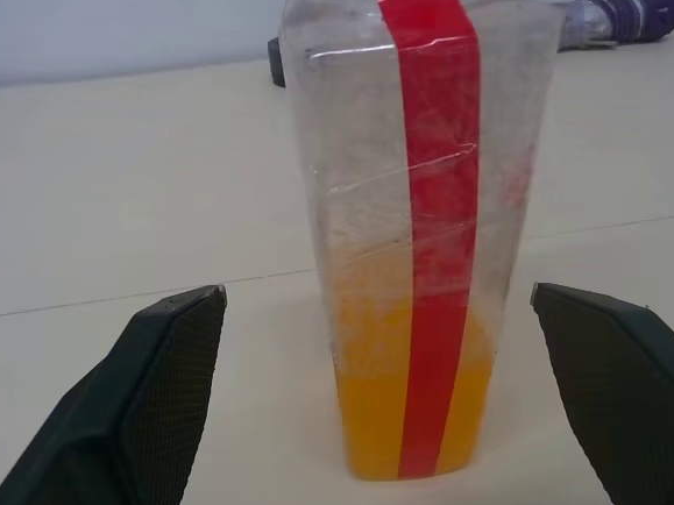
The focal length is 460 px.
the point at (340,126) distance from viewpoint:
8 centimeters
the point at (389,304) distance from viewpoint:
10 centimeters
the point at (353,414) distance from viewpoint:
12 centimeters
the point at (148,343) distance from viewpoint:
7 centimeters
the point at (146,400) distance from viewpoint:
6 centimeters
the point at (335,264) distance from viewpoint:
10 centimeters
